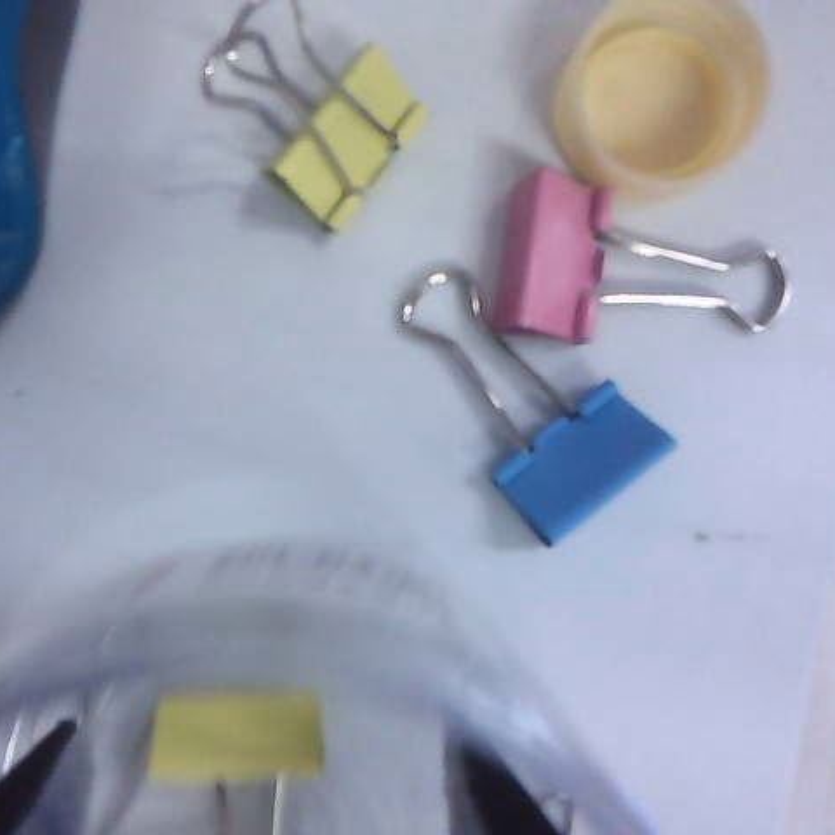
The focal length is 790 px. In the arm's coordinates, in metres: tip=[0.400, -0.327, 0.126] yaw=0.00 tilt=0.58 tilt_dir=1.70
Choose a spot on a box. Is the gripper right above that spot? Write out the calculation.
Box: pixel (293, 601)
Going straight down, the gripper lands at: (303, 658)
Error right in the image ≈ -0.002 m
Error up in the image ≈ 0.010 m
Image right, in the arm's axes = (cos(yaw), sin(yaw)) = (cos(0.00), sin(0.00)) = (1.000, 0.000)
Image up, in the arm's axes = (-sin(yaw), cos(yaw)) = (0.000, 1.000)
Move = error right × image right + error up × image up = -0.002 × (1.000, 0.000) + 0.010 × (0.000, 1.000) = (-0.002, 0.010) m
Target = tip + move = (0.400, -0.327) + (-0.002, 0.010) = (0.398, -0.317) m
Length of the move = √((-0.002)² + 0.010²) = 0.010 m
Lined up (within 0.02 m)? 0.010 < 0.02, so yes
